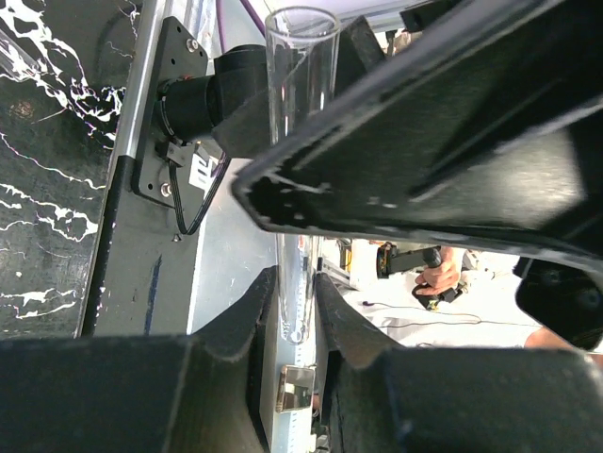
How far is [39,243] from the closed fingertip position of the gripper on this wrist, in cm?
22.6

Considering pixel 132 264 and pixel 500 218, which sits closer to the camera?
pixel 500 218

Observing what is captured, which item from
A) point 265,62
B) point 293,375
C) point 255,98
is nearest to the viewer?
point 255,98

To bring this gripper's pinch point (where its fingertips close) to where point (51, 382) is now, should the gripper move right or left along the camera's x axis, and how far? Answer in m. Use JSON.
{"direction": "left", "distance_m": 0.020}

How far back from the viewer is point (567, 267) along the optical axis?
0.533 feet

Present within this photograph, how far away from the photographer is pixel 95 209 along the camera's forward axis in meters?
0.312

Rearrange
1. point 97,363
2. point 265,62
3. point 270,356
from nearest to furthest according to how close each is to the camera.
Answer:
point 97,363 → point 270,356 → point 265,62

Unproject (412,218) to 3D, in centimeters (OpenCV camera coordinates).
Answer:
(2.3, -0.2, 7.9)

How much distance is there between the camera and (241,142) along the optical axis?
0.148 metres

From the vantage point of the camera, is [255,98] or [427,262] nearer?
[255,98]

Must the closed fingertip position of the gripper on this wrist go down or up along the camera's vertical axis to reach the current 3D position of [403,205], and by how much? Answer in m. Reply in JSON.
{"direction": "up", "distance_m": 0.024}

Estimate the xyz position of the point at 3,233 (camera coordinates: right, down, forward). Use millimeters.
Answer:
(-203, 2, 246)

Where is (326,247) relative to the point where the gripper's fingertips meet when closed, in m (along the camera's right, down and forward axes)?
(0.058, 0.023, 0.735)

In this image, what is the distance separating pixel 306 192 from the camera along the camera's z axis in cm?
7.2

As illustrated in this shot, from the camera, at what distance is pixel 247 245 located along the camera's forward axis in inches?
21.52

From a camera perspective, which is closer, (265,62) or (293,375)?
(265,62)

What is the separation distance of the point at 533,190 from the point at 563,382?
0.060 metres

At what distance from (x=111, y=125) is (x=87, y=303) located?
0.157 metres

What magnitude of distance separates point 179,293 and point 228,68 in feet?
0.783

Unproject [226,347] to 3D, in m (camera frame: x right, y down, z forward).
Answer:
(-0.015, 0.022, 0.070)

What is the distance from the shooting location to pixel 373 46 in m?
0.149

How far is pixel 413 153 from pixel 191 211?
383 millimetres

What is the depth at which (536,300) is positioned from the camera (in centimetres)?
17.1

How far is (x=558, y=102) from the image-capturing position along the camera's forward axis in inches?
2.62

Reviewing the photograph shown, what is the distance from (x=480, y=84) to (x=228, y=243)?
457 mm

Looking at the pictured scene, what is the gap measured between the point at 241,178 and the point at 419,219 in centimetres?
3.9

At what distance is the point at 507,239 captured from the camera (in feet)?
0.272
